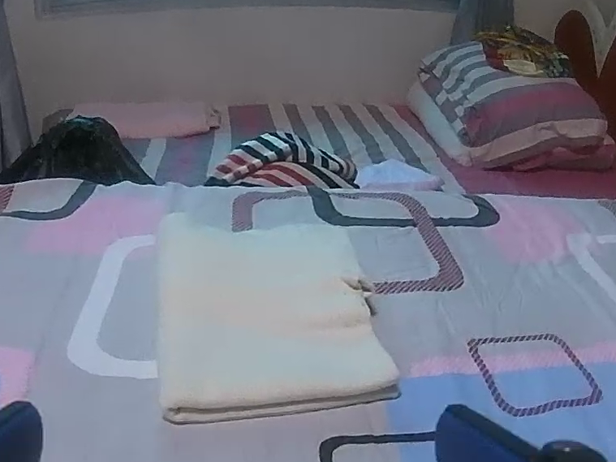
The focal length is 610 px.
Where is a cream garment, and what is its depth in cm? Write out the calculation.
Location: (265, 320)
Edges: (157, 318), (369, 307)
Apparent size = √((369 - 157)² + (318 - 307)²) = 212 px
Physical size ≈ 15.0 cm
Distance from the camera = focal length × physical size / apparent size = 610 × 15.0 / 212 = 43.2 cm
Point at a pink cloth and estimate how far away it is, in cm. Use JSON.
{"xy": [144, 118], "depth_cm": 200.1}
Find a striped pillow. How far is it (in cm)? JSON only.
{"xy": [513, 109], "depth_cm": 160.0}
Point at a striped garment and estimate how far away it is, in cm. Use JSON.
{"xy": [282, 161], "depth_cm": 126.3}
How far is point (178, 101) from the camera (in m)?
2.187
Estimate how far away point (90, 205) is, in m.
0.631
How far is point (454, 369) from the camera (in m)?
0.407
